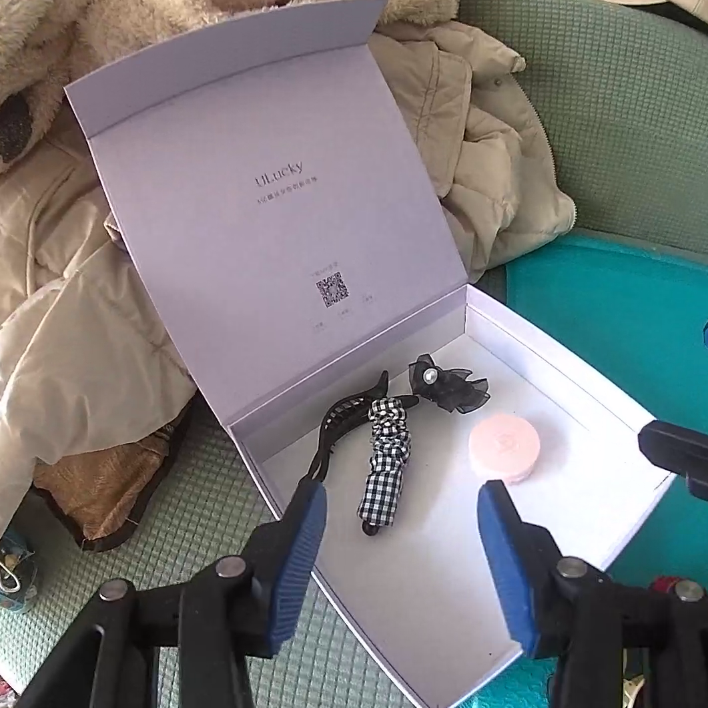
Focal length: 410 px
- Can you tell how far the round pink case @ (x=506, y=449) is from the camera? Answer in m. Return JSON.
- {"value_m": 0.271}
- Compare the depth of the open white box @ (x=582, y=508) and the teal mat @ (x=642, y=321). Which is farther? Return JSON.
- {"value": "teal mat"}
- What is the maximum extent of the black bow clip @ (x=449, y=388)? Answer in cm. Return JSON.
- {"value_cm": 6.4}
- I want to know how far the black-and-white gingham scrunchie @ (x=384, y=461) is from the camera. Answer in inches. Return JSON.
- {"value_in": 10.5}
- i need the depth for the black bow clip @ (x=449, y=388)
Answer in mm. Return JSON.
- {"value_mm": 295}
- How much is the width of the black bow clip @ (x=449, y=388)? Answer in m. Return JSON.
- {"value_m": 0.030}
